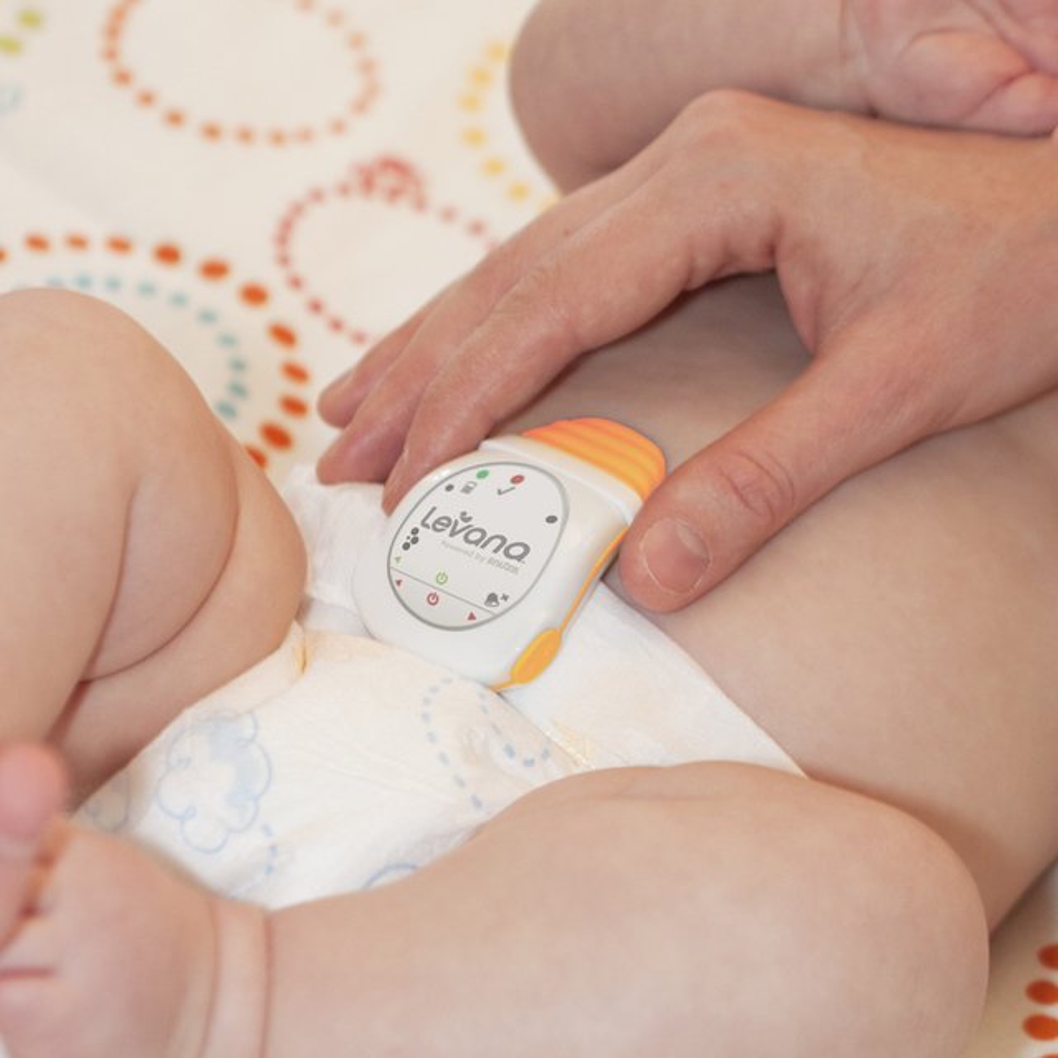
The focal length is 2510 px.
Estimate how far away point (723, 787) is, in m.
0.451
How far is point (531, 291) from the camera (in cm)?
53.2
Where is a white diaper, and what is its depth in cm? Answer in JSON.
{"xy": [397, 734], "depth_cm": 47.1}
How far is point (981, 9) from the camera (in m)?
0.557
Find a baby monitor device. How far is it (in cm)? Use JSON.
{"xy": [506, 548], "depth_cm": 49.9}
